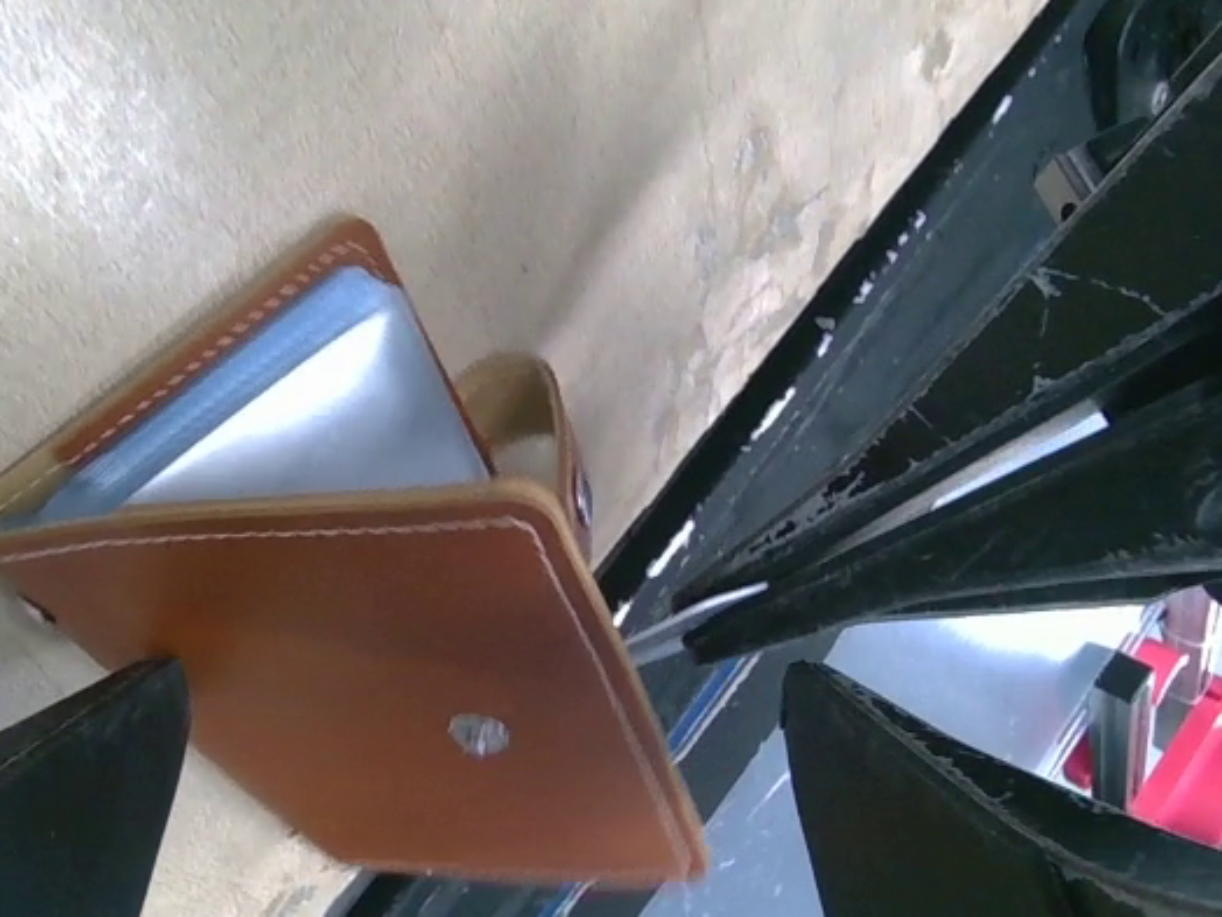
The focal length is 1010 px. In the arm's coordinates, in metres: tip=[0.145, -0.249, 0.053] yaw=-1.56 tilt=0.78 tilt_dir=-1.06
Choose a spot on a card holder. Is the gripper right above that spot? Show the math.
Card holder: pixel (383, 626)
Going straight down, the gripper lands at: (479, 681)
Gap right in the image ≈ -0.018 m
Gap up in the image ≈ 0.019 m
Image right, in the arm's axes = (cos(yaw), sin(yaw)) = (cos(-1.56), sin(-1.56)) = (0.011, -1.000)
Image up, in the arm's axes = (-sin(yaw), cos(yaw)) = (1.000, 0.011)
Move = gap right × image right + gap up × image up = -0.018 × (0.011, -1.000) + 0.019 × (1.000, 0.011) = (0.019, 0.018) m
New position = tip + move = (0.145, -0.249) + (0.019, 0.018) = (0.164, -0.231) m
Distance to move = √(0.019² + 0.018²) = 0.026 m
Lined up (within 0.02 m)? 0.026 ≥ 0.02, so no
